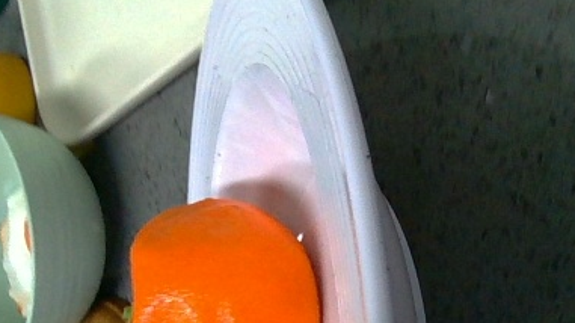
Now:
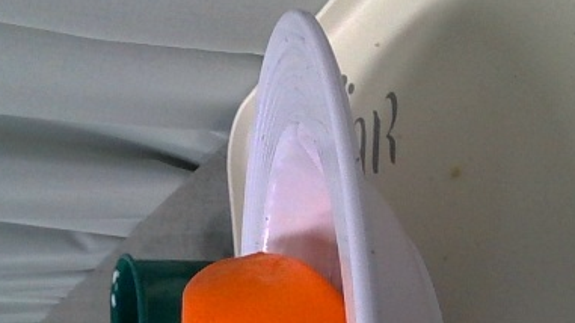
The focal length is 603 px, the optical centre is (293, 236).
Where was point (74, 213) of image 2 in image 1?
out of view
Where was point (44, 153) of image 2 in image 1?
out of view
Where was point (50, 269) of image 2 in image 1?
out of view
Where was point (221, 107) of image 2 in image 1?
out of view
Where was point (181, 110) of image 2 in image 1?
out of view
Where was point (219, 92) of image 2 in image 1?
out of view
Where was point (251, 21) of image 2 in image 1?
out of view
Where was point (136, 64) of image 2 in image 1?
out of view
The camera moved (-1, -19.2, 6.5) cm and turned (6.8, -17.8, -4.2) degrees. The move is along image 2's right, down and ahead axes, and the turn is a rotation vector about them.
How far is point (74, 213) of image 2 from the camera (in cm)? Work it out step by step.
Match in image 1: out of view, so can't triangulate
Estimated depth ≈ 51.8 cm
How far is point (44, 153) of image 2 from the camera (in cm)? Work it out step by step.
Match in image 1: out of view, so can't triangulate
Estimated depth ≈ 42.7 cm
